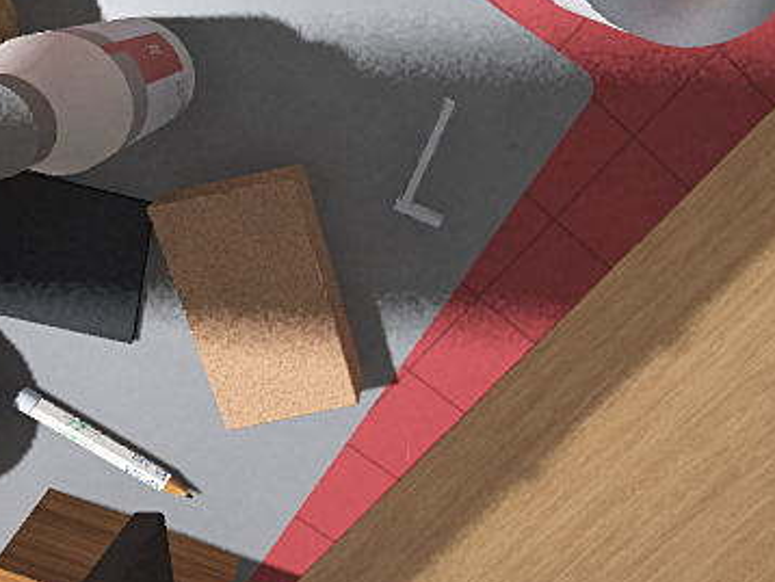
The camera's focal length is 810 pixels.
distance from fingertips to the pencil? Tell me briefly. 37.6 cm from the fingertips.
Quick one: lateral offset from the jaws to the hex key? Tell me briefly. Best guess: 2.9 cm to the left.
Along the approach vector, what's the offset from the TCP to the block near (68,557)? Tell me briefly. Roughly 24.4 cm ahead of the tips.
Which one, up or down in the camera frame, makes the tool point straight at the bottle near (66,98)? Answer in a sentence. Camera frame says up.
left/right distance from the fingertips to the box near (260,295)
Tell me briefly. 10.4 cm to the left or so.
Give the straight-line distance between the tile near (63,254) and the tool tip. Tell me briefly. Estimated at 35.1 cm.
